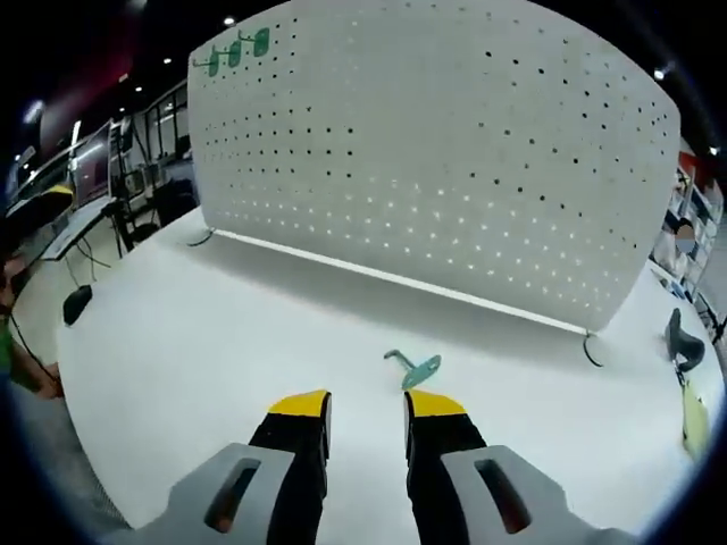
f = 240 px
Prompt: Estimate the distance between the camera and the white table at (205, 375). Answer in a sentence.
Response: The camera's distance to the white table at (205, 375) comes out to 18.2 cm.

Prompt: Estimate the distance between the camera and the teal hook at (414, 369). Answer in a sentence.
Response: The camera's distance to the teal hook at (414, 369) comes out to 18.7 cm.

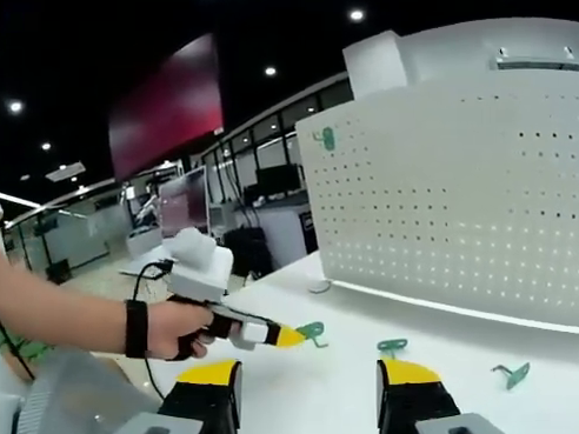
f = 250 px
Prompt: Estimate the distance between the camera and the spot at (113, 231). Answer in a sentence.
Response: The camera's distance to the spot at (113, 231) comes out to 477.0 cm.

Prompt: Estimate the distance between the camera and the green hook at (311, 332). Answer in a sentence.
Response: The camera's distance to the green hook at (311, 332) comes out to 30.7 cm.

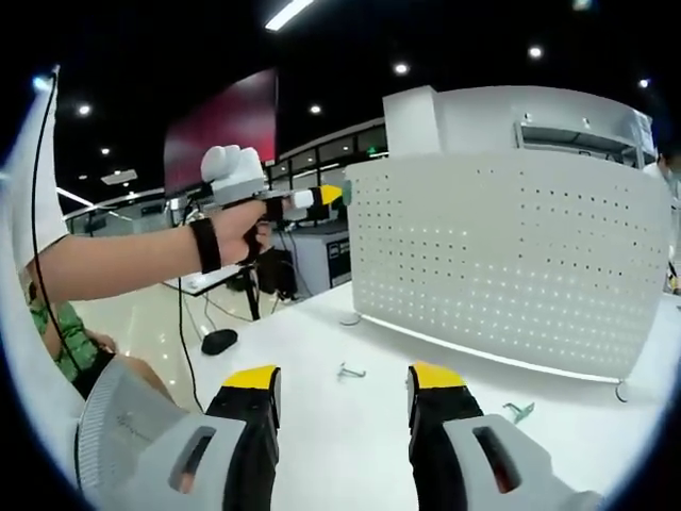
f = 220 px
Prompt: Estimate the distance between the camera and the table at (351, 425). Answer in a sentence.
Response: The camera's distance to the table at (351, 425) comes out to 25.6 cm.

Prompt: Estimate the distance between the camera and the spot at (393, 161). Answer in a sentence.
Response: The camera's distance to the spot at (393, 161) comes out to 39.9 cm.

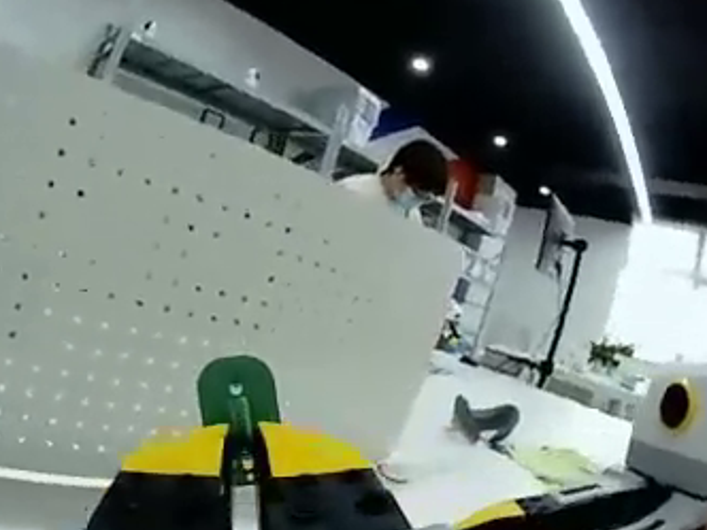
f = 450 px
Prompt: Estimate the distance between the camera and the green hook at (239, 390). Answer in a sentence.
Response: The camera's distance to the green hook at (239, 390) comes out to 13.8 cm.

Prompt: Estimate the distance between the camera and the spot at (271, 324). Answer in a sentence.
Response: The camera's distance to the spot at (271, 324) comes out to 46.5 cm.

